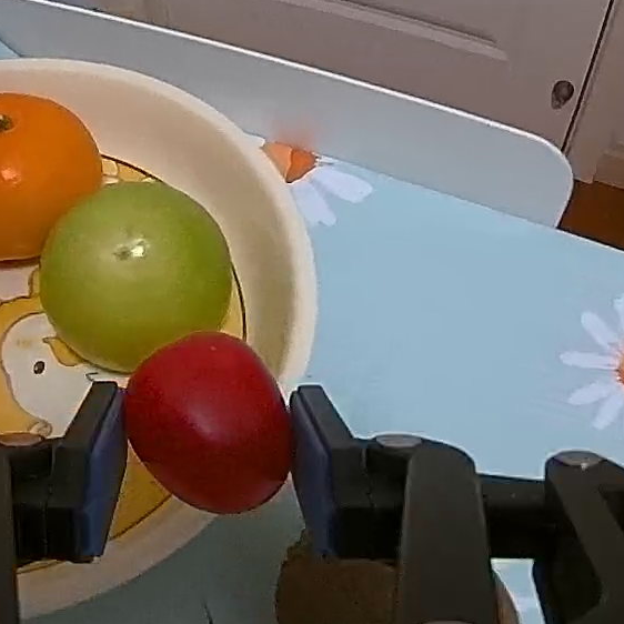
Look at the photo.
### how wide the red fruit at <204, 414> is (centimetres)?
2.5 centimetres

### Which object has the greater depth, the red fruit at <204, 414> or the green apple at <137, 269>?
the green apple

